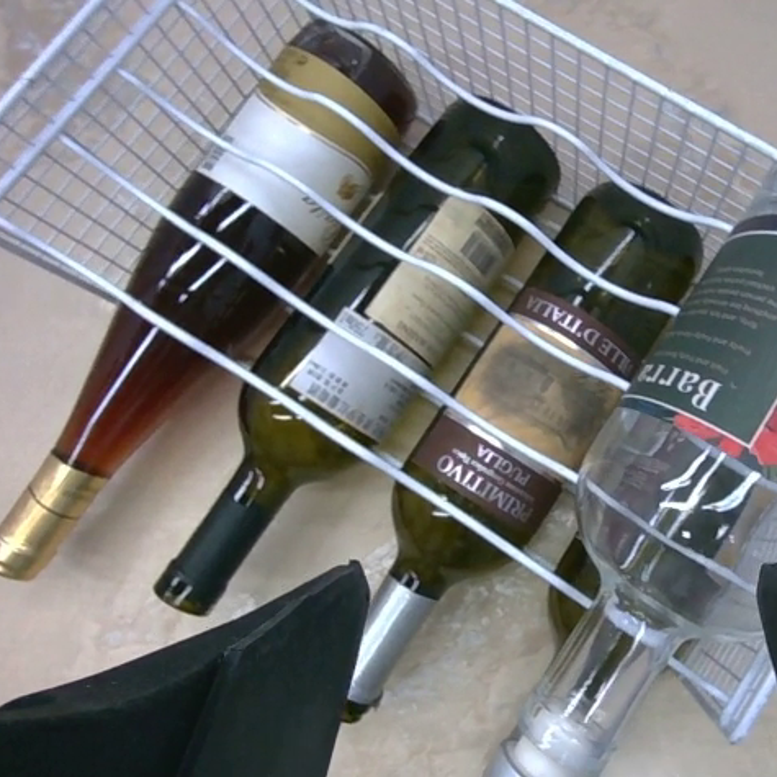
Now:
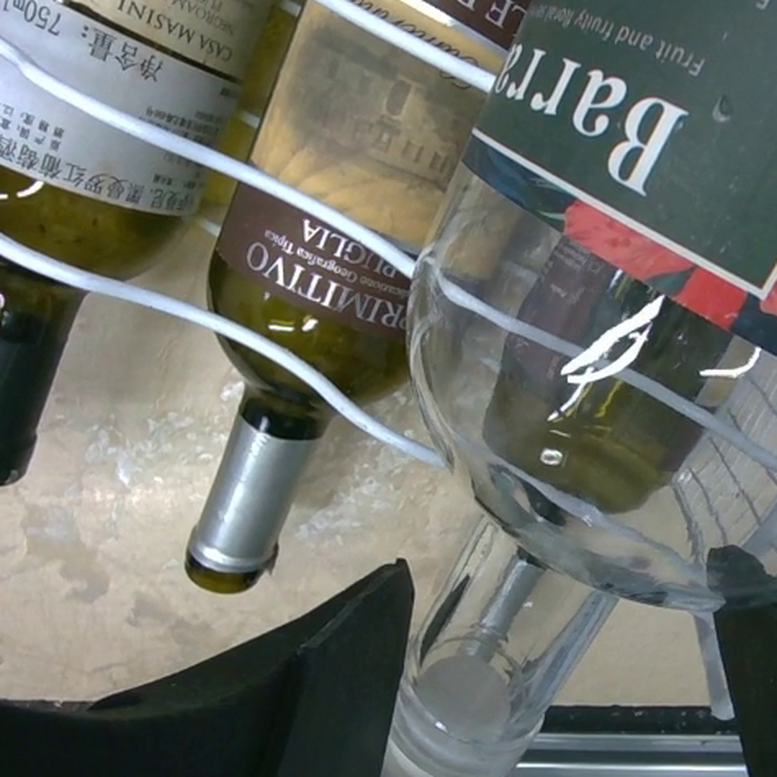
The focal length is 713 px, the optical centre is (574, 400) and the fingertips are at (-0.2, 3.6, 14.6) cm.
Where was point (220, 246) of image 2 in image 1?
[414, 458]
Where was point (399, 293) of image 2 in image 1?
[524, 496]
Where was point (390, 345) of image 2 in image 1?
[511, 530]
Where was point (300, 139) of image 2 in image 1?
[485, 400]
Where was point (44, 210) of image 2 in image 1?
[314, 426]
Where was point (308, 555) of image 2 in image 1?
[386, 719]
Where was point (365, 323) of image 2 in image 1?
[501, 512]
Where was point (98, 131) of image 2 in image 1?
[366, 387]
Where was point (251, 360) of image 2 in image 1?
[415, 533]
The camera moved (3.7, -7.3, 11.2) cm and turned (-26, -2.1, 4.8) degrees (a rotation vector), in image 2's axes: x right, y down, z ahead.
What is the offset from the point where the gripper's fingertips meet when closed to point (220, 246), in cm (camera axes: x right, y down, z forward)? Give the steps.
Same point in image 1: (414, 458)
Lens distortion: small
Corrected for the turn = (414, 458) rotated by (26, 2.1, -4.8) degrees = (424, 136)
Shift in x = 424 - 220 = 204 px
Pixels from centre = 424 - 574 = -150 px
Depth = (focal length × move right - pixels from centre × move ahead) / shift = (713 × 3.7 - (-150) × 11.2) / 204 = (2638.1 - (-1680)) / 204 = 4318.1 / 204 = 21.2 cm
Right of the camera = (x - centre x) × depth / focal length = (220 - 574) × 21.2 / 713 = -10.5 cm
Down from the camera = (y - centre y) × depth / focal length = (246 - 400) × 21.2 / 713 = -4.6 cm
From the fingertips = (right, down, depth) - fingertips = (-10.5, -4.6, 21.2) - (-0.2, 3.6, 14.6) = (-10.3, -8.2, 6.6) cm
Between the fingers? no
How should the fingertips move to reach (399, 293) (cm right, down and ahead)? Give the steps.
Same point in image 1: (524, 496)
Lens distortion: small
Corrected for the turn = (524, 496) rotated by (26, 2.1, -4.8) degrees = (543, 167)
Shift in x = 543 - 399 = 144 px
Pixels from centre = 543 - 574 = -31 px
Depth = (focal length × move right - pixels from centre × move ahead) / shift = (713 × 3.7 - (-31) × 11.2) / 144 = (2638.1 - (-347.2)) / 144 = 2985.3 / 144 = 20.7 cm
Right of the camera = (x - centre x) × depth / focal length = (399 - 574) × 20.7 / 713 = -5.1 cm
Down from the camera = (y - centre y) × depth / focal length = (293 - 400) × 20.7 / 713 = -3.1 cm
From the fingertips = (right, down, depth) - fingertips = (-5.1, -3.1, 20.7) - (-0.2, 3.6, 14.6) = (-4.9, -6.7, 6.1) cm
Between the fingers? no
